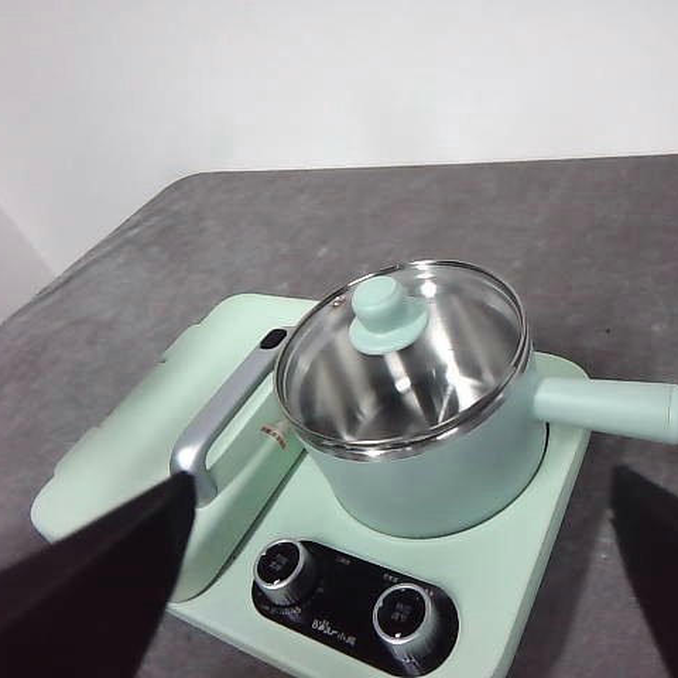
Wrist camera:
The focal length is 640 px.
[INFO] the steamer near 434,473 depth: 34.6cm
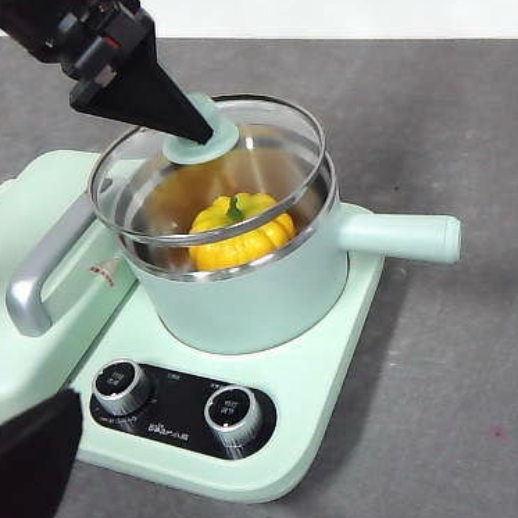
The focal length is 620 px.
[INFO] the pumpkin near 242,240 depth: 39.2cm
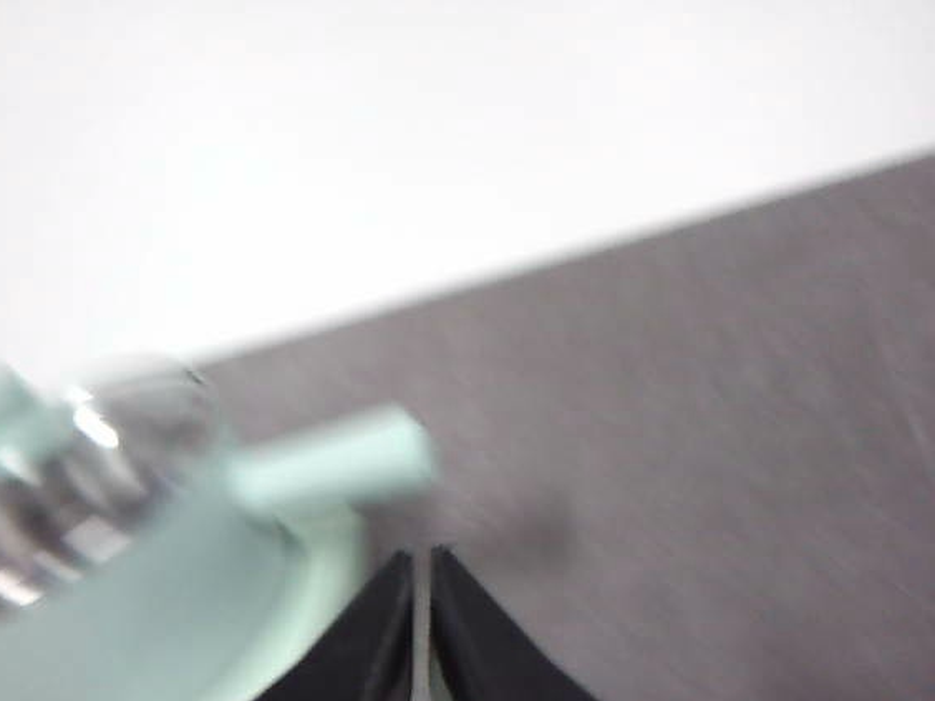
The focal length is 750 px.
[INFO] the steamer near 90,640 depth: 27.3cm
